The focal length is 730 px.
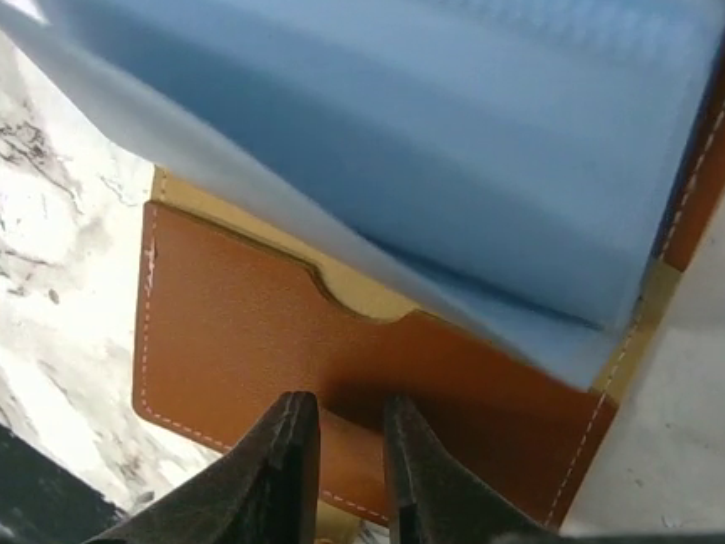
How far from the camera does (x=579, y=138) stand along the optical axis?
99 millimetres

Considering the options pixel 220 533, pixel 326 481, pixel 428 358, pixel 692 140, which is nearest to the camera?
pixel 220 533

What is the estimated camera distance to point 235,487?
9.2 centimetres

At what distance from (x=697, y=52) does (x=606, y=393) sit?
0.061m

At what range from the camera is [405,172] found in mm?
114

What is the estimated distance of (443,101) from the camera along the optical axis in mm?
105

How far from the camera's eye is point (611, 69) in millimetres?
95

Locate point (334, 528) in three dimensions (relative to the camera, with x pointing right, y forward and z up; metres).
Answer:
(-0.007, 0.172, -0.062)

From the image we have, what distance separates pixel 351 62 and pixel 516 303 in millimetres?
47

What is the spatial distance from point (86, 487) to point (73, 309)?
71mm

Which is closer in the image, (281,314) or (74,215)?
(281,314)

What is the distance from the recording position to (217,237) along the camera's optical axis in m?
0.154

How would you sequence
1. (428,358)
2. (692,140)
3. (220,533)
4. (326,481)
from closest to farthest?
(220,533)
(692,140)
(428,358)
(326,481)

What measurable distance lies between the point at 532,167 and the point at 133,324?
0.398ft

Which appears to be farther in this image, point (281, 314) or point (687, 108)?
point (281, 314)

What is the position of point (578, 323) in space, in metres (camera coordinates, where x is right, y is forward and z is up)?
(0.036, 0.119, -0.008)

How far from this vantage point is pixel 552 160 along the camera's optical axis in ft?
0.336

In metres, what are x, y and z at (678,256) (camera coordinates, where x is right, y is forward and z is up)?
(0.049, 0.112, 0.002)

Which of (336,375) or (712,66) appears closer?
(712,66)

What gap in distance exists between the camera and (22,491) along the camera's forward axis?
25.8cm

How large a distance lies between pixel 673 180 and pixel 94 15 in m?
0.093

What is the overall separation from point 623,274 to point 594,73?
0.031 m

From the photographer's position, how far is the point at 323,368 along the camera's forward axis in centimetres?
15.5
